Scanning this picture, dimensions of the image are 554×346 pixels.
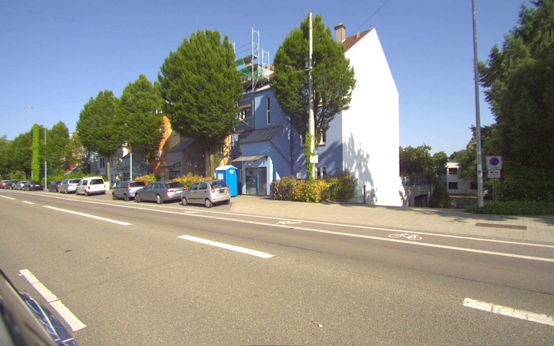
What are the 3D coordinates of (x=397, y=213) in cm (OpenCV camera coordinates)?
(517, 168, 1190)

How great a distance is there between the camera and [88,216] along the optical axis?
37.9 feet

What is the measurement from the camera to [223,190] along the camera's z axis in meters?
16.4

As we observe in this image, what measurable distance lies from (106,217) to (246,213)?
584cm

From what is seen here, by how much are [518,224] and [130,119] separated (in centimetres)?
3044

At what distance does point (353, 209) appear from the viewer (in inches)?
547

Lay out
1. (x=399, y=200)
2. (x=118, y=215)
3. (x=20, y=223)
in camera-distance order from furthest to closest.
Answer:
(x=399, y=200)
(x=118, y=215)
(x=20, y=223)

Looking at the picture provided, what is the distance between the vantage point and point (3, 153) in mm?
64051

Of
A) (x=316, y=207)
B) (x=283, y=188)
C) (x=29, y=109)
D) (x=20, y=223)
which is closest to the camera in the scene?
(x=20, y=223)

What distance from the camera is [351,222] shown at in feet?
34.0

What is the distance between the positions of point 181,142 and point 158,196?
39.6 feet

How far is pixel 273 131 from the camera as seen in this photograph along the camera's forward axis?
21.1m

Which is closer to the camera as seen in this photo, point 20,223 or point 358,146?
point 20,223

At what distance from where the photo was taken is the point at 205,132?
2248 cm

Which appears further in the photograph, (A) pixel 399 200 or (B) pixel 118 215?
(A) pixel 399 200

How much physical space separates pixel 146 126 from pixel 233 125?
1107 cm

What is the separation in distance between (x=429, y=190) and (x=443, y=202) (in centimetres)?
305

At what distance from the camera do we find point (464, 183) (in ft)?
199

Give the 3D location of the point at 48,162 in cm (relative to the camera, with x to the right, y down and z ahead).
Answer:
(-3753, -153, 4826)

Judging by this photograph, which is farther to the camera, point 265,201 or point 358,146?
point 358,146

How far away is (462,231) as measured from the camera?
8211mm

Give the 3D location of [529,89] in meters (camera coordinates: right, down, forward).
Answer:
(10.49, -3.27, 11.79)

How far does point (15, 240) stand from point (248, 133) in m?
18.8
